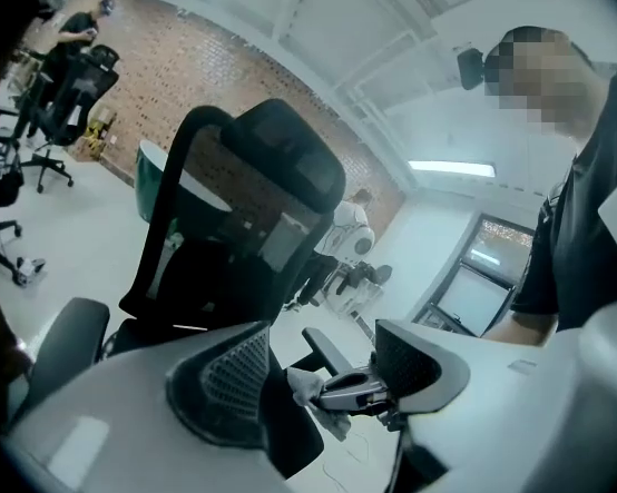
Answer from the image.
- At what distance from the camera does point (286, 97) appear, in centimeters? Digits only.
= 180.5
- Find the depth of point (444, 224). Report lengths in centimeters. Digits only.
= 215.7
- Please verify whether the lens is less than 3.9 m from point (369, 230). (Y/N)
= Y
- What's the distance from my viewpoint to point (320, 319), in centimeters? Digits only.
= 213.5
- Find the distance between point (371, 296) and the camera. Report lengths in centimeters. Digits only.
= 254.8
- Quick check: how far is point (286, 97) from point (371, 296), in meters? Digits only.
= 3.189
